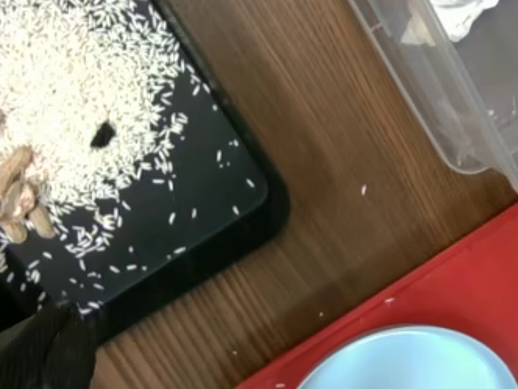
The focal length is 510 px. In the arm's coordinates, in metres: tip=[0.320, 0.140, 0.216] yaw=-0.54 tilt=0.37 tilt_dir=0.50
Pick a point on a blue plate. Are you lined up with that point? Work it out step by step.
Blue plate: pixel (417, 377)
Where the gripper would land: (265, 152)
Gap right in the picture ~ 0.106 m
Gap up in the picture ~ -0.165 m
Picture right, in the arm's axes = (cos(yaw), sin(yaw)) = (cos(-0.54), sin(-0.54)) = (0.858, -0.514)
Picture up, in the arm's axes = (-sin(yaw), cos(yaw)) = (0.514, 0.858)
Move = gap right * picture right + gap up * picture up = 0.106 * (0.858, -0.514) + (-0.165) * (0.514, 0.858) = (0.006, -0.196) m
New position = tip + move = (0.320, 0.140) + (0.006, -0.196) = (0.326, -0.056) m
Distance to move = sqrt(0.006**2 + (-0.196)**2) = 0.196 m
Lined up (within 0.02 m)? 0.196 >= 0.02, so no
